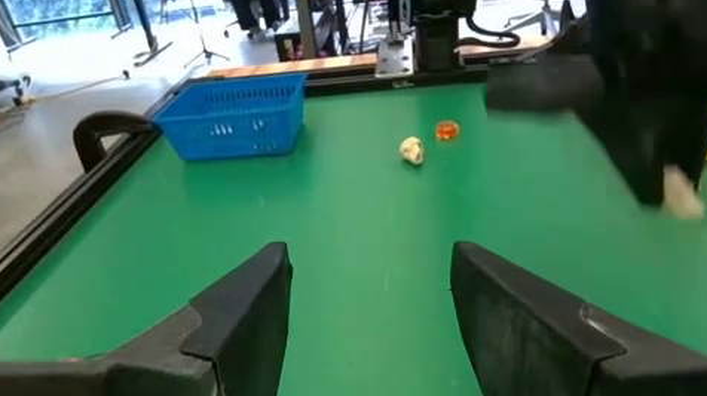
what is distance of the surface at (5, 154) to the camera That's 275.4 centimeters.
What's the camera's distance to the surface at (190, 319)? About 6.9 centimeters.
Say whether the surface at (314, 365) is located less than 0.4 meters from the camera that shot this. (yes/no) Yes.
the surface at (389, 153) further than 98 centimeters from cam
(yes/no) No.
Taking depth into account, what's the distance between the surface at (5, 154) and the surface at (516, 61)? 314.8 centimeters
